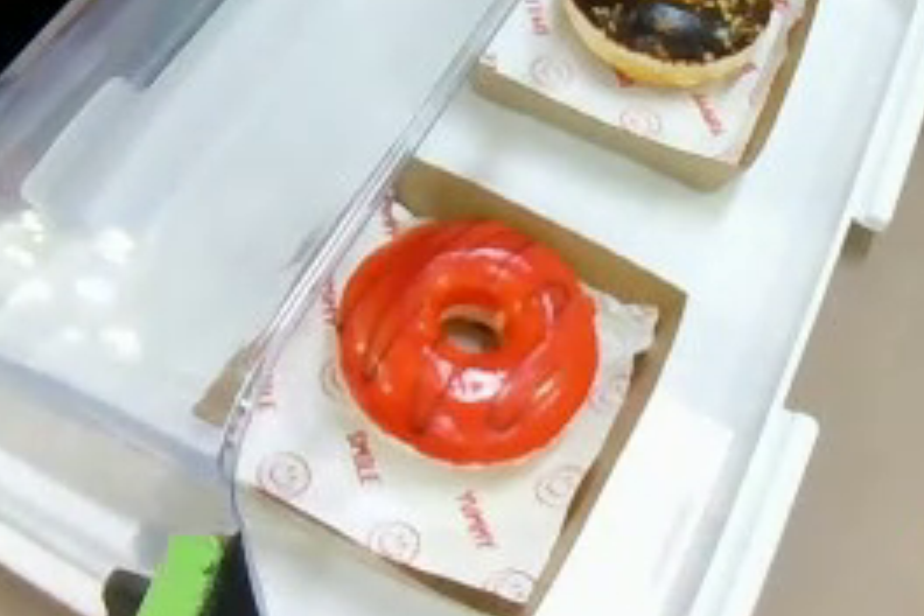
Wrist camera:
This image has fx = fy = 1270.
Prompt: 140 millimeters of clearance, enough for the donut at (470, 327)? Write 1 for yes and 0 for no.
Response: 1

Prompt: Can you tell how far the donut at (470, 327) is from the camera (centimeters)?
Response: 44.1

